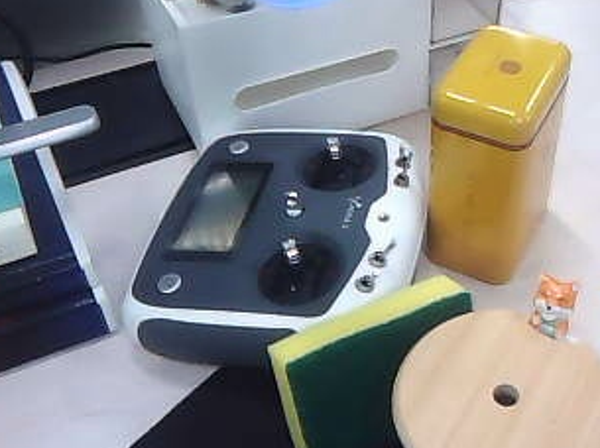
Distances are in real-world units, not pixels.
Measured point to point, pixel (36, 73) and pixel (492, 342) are 466mm apart.
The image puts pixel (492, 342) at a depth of 418mm.
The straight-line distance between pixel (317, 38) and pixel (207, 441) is 269mm.
